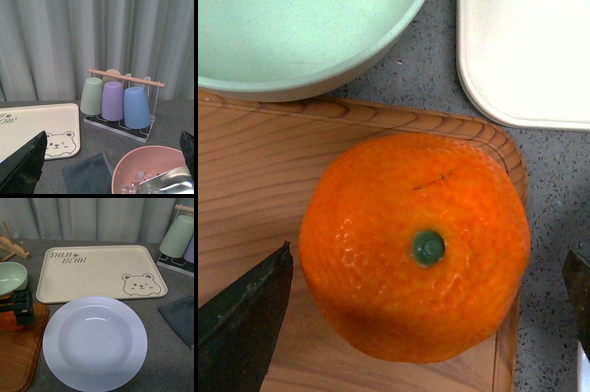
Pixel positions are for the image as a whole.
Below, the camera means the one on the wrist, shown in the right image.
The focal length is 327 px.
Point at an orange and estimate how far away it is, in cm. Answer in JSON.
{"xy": [412, 246], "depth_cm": 7.9}
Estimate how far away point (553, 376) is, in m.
0.167
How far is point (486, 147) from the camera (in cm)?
16.0
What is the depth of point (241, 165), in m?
0.145
